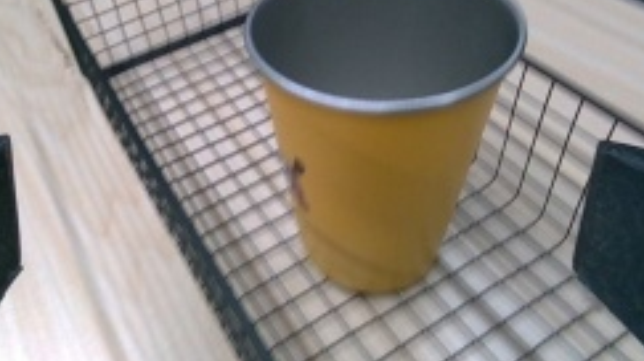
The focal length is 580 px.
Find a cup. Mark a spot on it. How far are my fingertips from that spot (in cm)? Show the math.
Where the fingertips would meet: at (283, 145), depth ≈ 11.2 cm
Cup: at (385, 112), depth ≈ 15.1 cm
Forward = object depth − fingertip depth = 15.1 − 11.2 = 3.9 cm
Right of the fingertips ≈ 3.0 cm
Down from the fingertips ≈ -0.6 cm
Distance = √(forward² + right² + down²) = √(3.9² + 3.0² + (-0.6)²) = 5.0 cm
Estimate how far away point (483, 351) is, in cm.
21.4
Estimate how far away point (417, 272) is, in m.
0.227
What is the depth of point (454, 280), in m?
0.237
